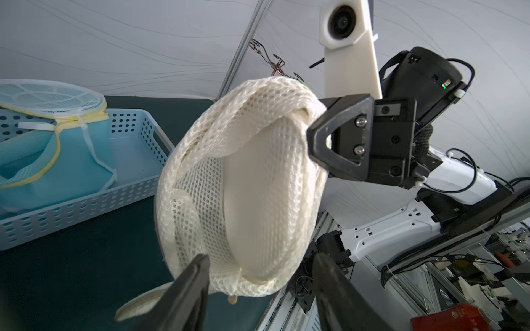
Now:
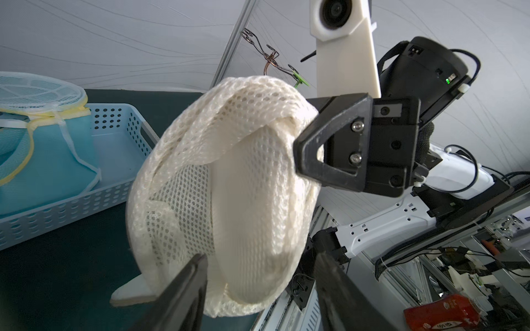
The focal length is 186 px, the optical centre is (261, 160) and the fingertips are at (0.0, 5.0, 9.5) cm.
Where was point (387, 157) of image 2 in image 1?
[387, 151]
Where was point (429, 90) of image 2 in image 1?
[427, 94]
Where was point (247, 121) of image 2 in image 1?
[267, 113]
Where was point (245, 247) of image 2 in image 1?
[262, 226]
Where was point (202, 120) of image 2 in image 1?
[228, 111]
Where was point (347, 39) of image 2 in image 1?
[352, 47]
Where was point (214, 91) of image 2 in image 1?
[238, 89]
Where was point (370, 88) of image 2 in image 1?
[372, 90]
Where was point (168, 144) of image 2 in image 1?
[196, 133]
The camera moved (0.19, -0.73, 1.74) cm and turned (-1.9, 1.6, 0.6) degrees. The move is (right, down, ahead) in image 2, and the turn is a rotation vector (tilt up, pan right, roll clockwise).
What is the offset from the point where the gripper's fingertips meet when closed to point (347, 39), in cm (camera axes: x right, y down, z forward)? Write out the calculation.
Match in image 1: (352, 47)
Lens distortion: small
Without the rotation = (352, 47) rotated by (1.9, -1.6, -0.6) degrees = (346, 39)
Shift in x = 346 - 347 = -1 px, too small to triangulate
Estimated depth ~ 13.3 cm
Right of the camera ~ 6.1 cm
Down from the camera ~ -8.1 cm
From the fingertips = (right, down, depth) - fingertips = (6.1, -8.1, 13.3) - (0.0, 5.0, 9.5) = (6.1, -13.1, 3.8) cm
Between the fingers? no
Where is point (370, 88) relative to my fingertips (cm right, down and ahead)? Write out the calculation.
Match in image 1: (372, 90)
Lens distortion: small
Without the rotation = (372, 90) rotated by (1.9, -1.6, -0.6) degrees = (366, 83)
Shift in y = 83 - 88 = -5 px, too small to triangulate
Estimated depth ~ 13.4 cm
Right of the camera ~ 7.9 cm
Down from the camera ~ -4.8 cm
From the fingertips = (right, down, depth) - fingertips = (7.9, -4.8, 13.4) - (0.0, 5.0, 9.5) = (7.9, -9.8, 3.9) cm
Between the fingers? no
